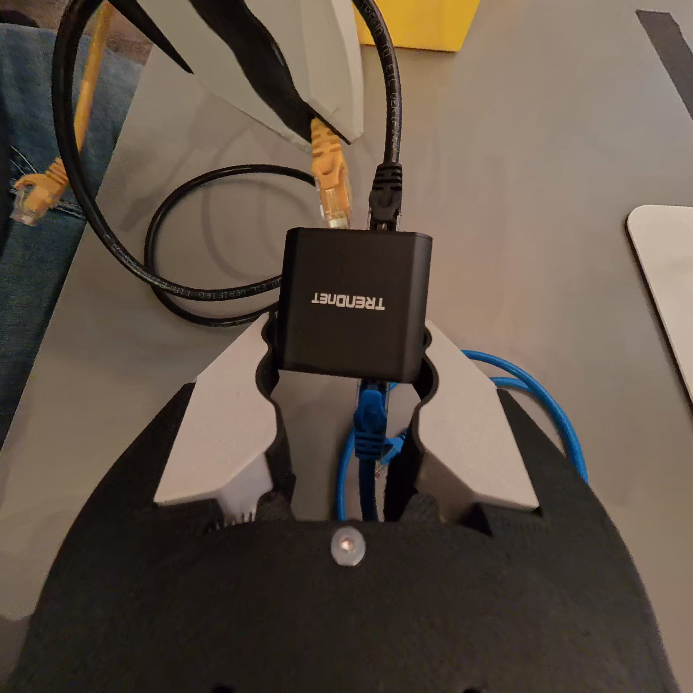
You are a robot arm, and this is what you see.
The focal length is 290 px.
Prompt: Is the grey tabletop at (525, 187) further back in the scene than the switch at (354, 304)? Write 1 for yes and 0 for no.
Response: 1

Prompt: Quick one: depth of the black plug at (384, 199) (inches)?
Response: The black plug at (384, 199) has a depth from the camera of 4.2 in.

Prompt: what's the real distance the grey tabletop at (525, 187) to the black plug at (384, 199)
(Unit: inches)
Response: The vector from the grey tabletop at (525, 187) to the black plug at (384, 199) has a length of 9.4 in.

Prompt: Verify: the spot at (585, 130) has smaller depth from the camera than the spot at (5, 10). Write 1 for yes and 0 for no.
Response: 1

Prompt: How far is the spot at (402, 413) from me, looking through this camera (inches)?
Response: The spot at (402, 413) has a depth from the camera of 7.7 in.

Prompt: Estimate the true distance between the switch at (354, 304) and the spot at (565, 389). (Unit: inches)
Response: The 3D distance between the switch at (354, 304) and the spot at (565, 389) comes to 7.6 in.

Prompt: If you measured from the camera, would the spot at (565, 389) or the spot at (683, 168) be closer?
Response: Looking at the spot at (565, 389) and the spot at (683, 168), what sits nearer the lens is the spot at (565, 389).

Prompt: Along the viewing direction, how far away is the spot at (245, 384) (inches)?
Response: From the look of it, the spot at (245, 384) is 3.5 in from the camera.

